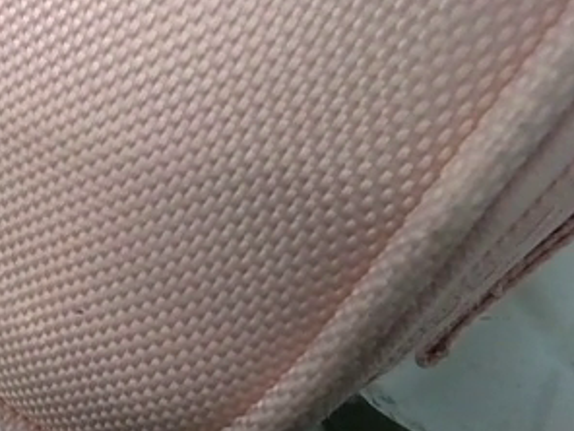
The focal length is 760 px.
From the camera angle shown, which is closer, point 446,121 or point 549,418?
point 446,121

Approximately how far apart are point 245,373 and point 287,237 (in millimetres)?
16

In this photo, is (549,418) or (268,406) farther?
(549,418)

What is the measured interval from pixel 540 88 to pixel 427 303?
0.072ft

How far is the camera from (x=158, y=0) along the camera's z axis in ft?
0.24

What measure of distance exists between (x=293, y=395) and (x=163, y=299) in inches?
0.66

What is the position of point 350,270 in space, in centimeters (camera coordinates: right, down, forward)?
(0.6, 0.6, 7.6)

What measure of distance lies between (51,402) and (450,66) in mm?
57

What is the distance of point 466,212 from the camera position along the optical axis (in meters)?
0.07

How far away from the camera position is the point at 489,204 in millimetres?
71

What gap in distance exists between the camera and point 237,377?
0.08 m

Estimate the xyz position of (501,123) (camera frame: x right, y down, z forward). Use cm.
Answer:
(1.9, -0.8, 6.9)

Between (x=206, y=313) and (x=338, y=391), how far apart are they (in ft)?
0.05

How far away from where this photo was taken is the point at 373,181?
0.07 meters

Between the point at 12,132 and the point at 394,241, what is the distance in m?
0.04

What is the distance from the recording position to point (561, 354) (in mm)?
155

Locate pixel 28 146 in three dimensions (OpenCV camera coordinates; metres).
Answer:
(-0.028, -0.007, 0.081)

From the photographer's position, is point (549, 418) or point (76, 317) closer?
point (76, 317)

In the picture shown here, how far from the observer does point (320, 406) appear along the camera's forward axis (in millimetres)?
79

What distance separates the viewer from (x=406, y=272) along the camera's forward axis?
73 millimetres

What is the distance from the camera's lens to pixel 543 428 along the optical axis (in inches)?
6.21
